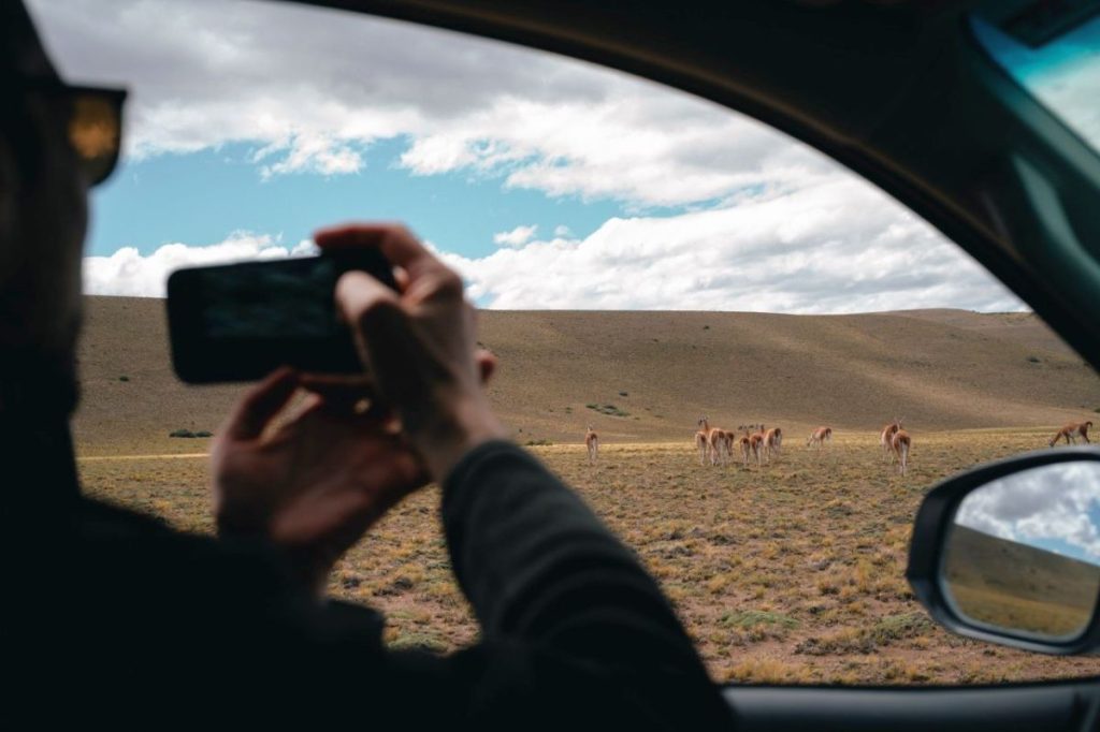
longest dimension the smartphone
about 5 inches
At what distance from the camera does the sunglasses appear?
about 37 inches
Where along the depth axis is the smartphone, counting from the camera?
about 36 inches
Does a 2 inches opening suffice to grasp the smartphone across its width?
no
